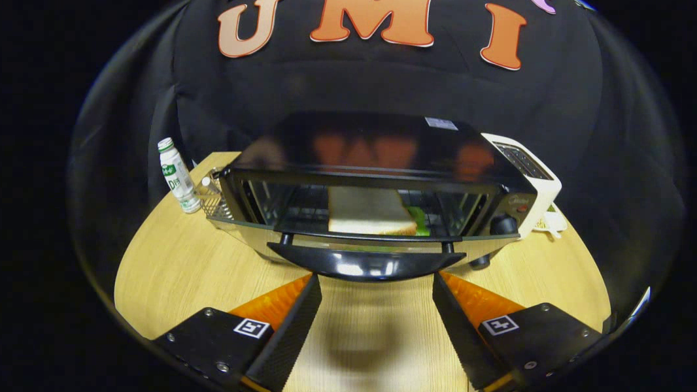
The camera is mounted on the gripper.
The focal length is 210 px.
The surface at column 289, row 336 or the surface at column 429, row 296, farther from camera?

The surface at column 429, row 296

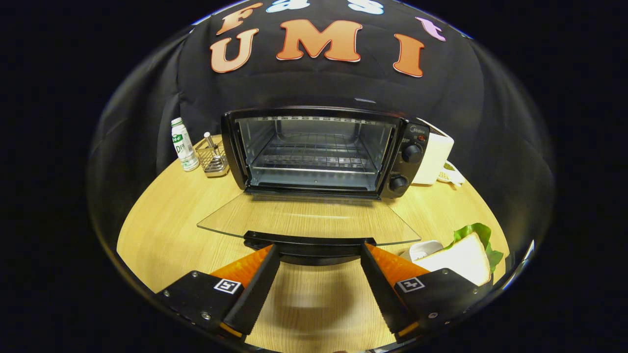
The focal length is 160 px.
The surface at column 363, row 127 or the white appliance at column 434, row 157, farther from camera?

The surface at column 363, row 127

